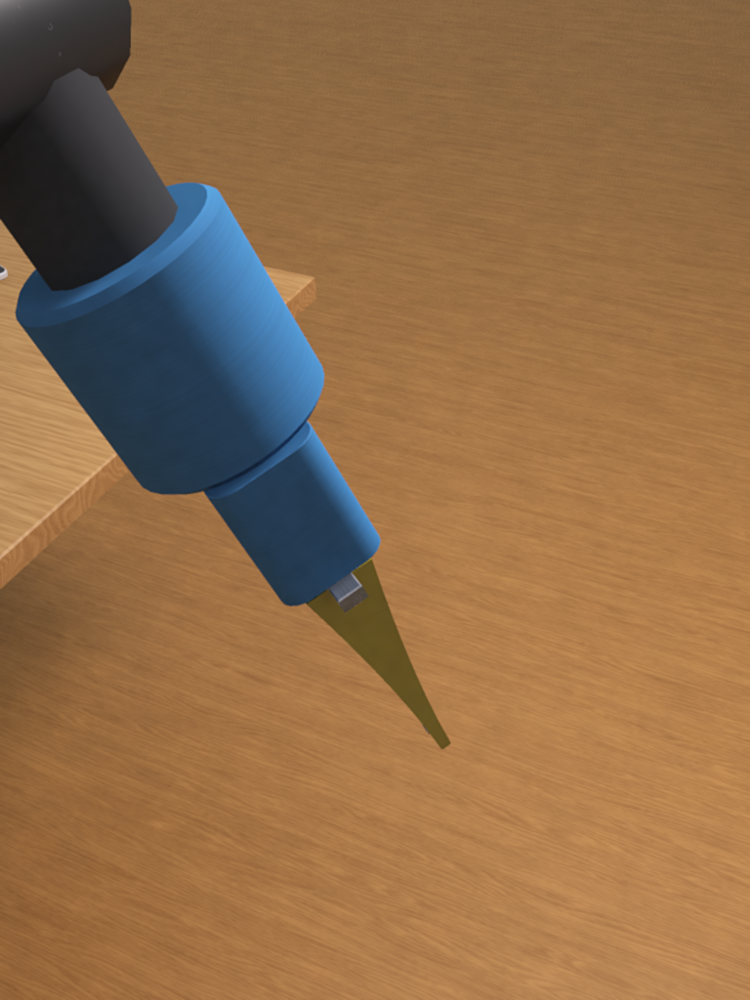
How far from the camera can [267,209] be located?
3.179m

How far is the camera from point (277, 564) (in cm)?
38.8

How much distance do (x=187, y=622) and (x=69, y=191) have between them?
1.643 m

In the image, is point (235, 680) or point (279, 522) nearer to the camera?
point (279, 522)

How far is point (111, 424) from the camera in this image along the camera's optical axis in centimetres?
36.7

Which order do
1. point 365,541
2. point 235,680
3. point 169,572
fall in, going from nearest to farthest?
point 365,541
point 235,680
point 169,572

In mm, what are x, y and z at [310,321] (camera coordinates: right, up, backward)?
(-147, 403, -2697)

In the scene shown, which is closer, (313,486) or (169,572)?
(313,486)

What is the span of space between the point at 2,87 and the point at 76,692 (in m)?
1.611

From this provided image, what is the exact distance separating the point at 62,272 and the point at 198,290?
0.131 feet

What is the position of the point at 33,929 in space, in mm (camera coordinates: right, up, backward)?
(-431, -541, -1503)

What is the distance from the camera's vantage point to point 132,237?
34.3 centimetres

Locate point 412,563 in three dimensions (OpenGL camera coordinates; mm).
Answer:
(64, -109, -2031)

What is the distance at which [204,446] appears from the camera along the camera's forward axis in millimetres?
365

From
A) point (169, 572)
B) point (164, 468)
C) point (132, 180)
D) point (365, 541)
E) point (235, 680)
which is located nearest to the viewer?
point (132, 180)

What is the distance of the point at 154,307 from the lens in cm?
33.9

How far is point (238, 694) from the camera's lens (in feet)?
5.926

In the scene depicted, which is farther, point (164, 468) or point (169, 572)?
point (169, 572)

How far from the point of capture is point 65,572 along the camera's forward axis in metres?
2.041

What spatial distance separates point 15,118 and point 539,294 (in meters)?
2.526

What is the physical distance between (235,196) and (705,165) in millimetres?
1307

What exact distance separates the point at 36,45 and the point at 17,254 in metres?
1.177

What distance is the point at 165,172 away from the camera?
11.148 ft
